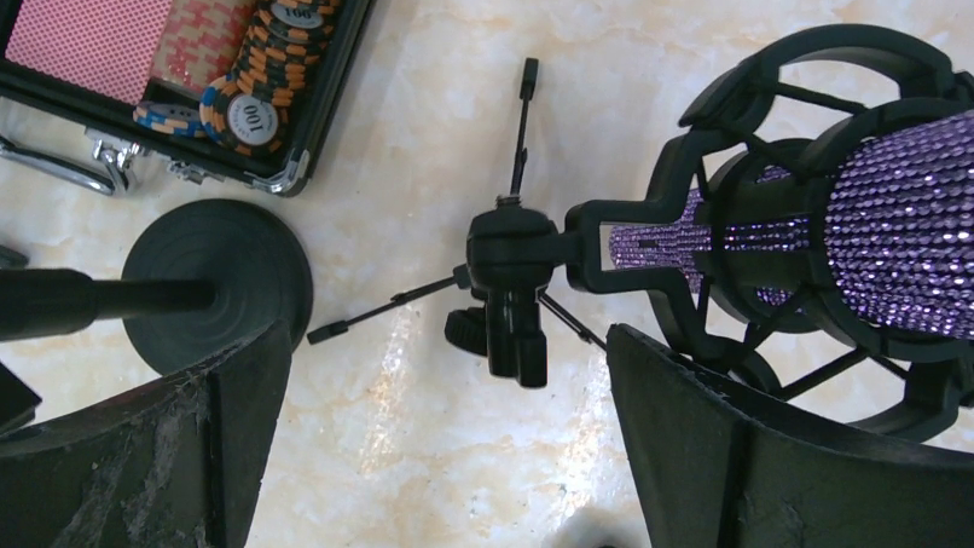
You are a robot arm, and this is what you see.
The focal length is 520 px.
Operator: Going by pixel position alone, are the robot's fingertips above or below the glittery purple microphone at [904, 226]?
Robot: Below.
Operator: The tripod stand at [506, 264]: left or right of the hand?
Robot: Right.
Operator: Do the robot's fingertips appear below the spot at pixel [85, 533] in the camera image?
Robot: No.
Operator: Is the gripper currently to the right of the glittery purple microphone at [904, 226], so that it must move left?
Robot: No.
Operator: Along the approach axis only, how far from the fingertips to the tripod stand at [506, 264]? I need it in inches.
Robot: 0.4 inches.
